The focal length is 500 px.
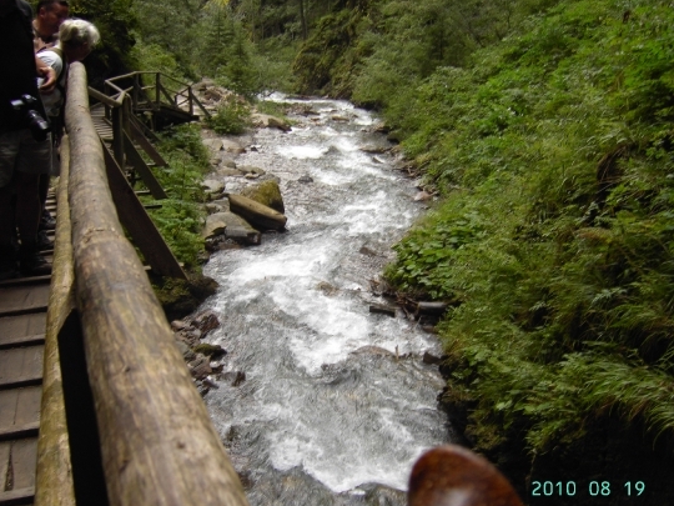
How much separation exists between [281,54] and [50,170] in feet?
136

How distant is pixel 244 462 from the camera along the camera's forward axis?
4942mm

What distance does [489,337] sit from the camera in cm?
537

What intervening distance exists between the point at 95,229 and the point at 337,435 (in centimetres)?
430

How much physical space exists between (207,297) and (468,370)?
4.23 meters

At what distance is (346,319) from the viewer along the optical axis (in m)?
7.25

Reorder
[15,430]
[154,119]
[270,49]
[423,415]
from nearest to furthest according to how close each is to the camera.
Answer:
[15,430], [423,415], [154,119], [270,49]

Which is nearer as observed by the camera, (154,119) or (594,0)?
(594,0)

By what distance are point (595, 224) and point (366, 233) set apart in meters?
5.42

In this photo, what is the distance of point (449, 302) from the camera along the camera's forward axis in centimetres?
689

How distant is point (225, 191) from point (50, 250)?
7.97m

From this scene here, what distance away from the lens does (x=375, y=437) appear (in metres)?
5.24

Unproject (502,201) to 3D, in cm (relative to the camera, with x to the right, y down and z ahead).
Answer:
(254, -79, 773)

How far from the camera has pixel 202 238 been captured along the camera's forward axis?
30.1ft

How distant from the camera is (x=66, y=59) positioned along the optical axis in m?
4.25

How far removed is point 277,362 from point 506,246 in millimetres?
3220

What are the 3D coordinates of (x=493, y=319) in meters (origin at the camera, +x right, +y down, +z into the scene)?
(1.72, 0.73, 5.53)

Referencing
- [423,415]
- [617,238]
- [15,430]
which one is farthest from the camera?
[423,415]

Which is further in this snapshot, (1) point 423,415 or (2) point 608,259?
(1) point 423,415

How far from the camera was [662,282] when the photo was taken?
3800 millimetres

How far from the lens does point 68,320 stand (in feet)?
4.29

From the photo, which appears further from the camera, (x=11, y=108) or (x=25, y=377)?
(x=11, y=108)

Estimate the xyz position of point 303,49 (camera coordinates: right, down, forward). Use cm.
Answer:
(-244, -1492, 3675)
